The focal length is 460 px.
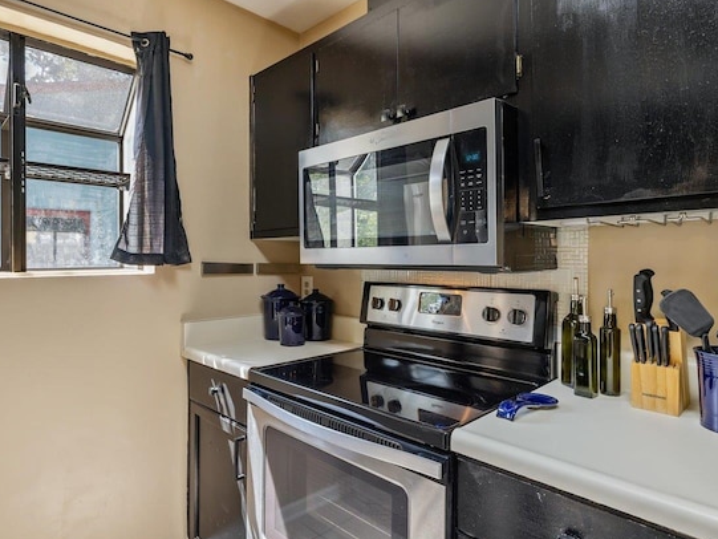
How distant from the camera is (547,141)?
1212mm

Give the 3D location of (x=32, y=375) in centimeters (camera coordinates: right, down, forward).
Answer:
(-116, 37, 159)

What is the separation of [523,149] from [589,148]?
0.56ft

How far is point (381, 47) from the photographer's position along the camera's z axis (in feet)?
5.19

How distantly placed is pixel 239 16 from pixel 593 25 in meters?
1.64

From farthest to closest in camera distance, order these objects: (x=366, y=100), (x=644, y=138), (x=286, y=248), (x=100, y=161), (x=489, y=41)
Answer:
(x=286, y=248)
(x=100, y=161)
(x=366, y=100)
(x=489, y=41)
(x=644, y=138)

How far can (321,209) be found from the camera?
66.7 inches

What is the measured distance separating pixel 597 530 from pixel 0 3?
2244 mm

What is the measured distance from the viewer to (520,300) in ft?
5.06

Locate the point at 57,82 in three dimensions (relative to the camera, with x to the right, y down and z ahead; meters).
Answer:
(-1.19, -0.74, 1.77)

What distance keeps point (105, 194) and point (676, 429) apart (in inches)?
82.0

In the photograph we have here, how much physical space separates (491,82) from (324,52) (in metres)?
0.76

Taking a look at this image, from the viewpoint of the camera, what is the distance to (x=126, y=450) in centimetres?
182

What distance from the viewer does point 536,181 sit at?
1232 millimetres

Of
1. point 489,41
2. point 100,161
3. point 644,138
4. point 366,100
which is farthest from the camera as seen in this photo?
point 100,161

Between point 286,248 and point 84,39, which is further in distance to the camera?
point 286,248

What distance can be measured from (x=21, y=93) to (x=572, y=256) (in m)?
2.03

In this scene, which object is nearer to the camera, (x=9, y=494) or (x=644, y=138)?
(x=644, y=138)

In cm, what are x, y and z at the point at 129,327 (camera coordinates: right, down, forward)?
(-93, 23, 183)

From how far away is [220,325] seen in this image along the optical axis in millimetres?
2086

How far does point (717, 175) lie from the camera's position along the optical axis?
0.97m

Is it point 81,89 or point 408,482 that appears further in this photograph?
point 81,89

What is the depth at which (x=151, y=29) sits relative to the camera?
187 cm
